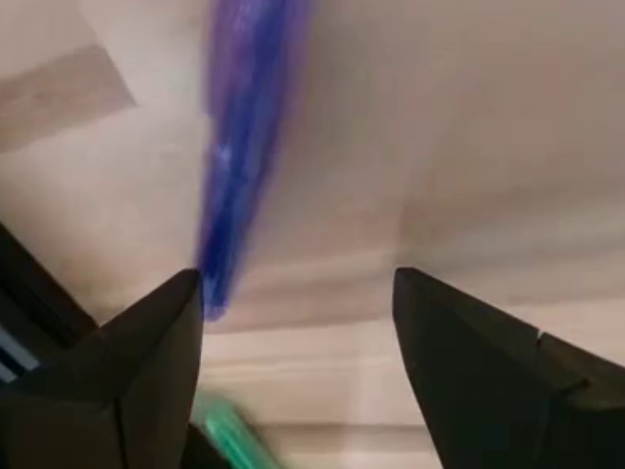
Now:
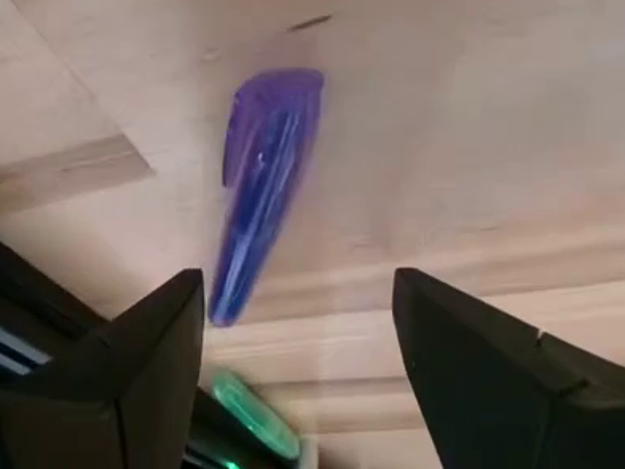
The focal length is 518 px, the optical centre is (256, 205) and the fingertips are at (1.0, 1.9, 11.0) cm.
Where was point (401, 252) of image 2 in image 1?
[405, 236]
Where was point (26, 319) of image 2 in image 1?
[6, 304]
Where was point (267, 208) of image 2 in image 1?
[254, 146]
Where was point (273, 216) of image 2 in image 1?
[259, 159]
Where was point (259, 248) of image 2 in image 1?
[245, 205]
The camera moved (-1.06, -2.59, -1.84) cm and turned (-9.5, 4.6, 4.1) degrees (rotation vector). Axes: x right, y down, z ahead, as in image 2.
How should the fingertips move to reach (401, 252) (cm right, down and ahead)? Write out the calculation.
Match in image 1: (405, 236)
Lens distortion: small
With the camera's turn undone = (405, 236) rotated by (9.5, -4.6, -4.1) degrees = (360, 141)
Shift in y = 141 - 252 = -111 px
Pixels from centre = 141 - 205 = -64 px
Depth = (focal length * move down - pixels from centre * move ahead) / shift = (518 * (-2.59) - (-64) * (-1.84)) / (-111) = (-1341.62 - 117.76) / (-111) = -1459.38 / (-111) = 13.1 cm
Right of the camera = (x - centre x) * depth / focal length = (401 - 256) * 13.1 / 518 = 3.7 cm
Down from the camera = (y - centre y) * depth / focal length = (252 - 205) * 13.1 / 518 = 1.2 cm
From the fingertips = (right, down, depth) - fingertips = (3.7, 1.2, 13.1) - (1.0, 1.9, 11.0) = (2.7, -0.7, 2.1) cm
Between the fingers? no
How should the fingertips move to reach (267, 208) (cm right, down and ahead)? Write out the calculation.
Match in image 1: (254, 146)
Lens distortion: small
With the camera's turn undone = (254, 146) rotated by (9.5, -4.6, -4.1) degrees = (204, 58)
Shift in y = 58 - 208 = -150 px
Pixels from centre = 58 - 205 = -147 px
Depth = (focal length * move down - pixels from centre * move ahead) / shift = (518 * (-2.59) - (-147) * (-1.84)) / (-150) = (-1341.62 - 270.48) / (-150) = -1612.1 / (-150) = 10.7 cm
Right of the camera = (x - centre x) * depth / focal length = (267 - 256) * 10.7 / 518 = 0.2 cm
Down from the camera = (y - centre y) * depth / focal length = (208 - 205) * 10.7 / 518 = 0.1 cm
From the fingertips = (right, down, depth) - fingertips = (0.2, 0.1, 10.7) - (1.0, 1.9, 11.0) = (-0.8, -1.8, -0.3) cm
Between the fingers? no
